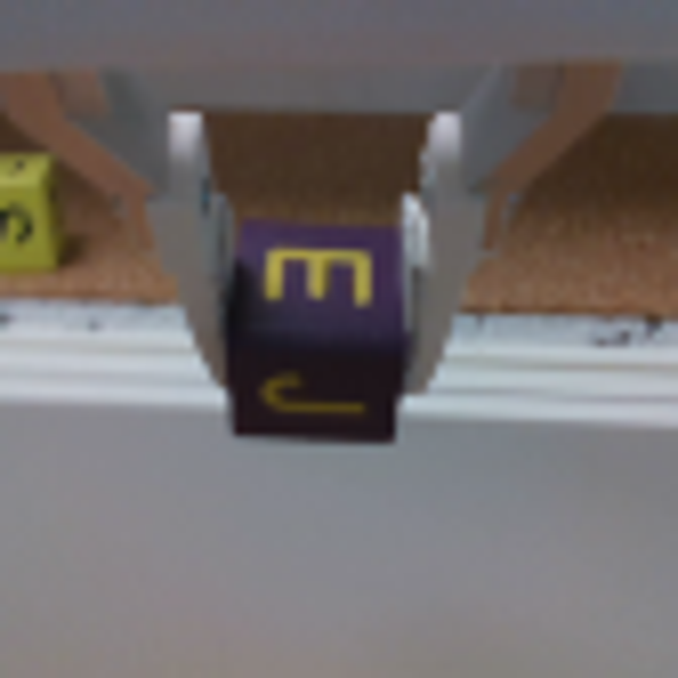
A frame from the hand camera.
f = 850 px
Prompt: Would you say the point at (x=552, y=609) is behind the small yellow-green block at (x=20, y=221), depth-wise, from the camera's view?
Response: No.

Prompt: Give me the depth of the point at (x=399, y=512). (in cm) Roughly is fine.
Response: 21 centimeters.

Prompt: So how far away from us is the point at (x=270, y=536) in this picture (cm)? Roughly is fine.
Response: 21 centimeters.

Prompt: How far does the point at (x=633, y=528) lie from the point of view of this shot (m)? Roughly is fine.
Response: 0.20 meters.

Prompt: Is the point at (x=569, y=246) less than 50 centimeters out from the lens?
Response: Yes.

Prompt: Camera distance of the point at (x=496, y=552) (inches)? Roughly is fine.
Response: 8 inches.

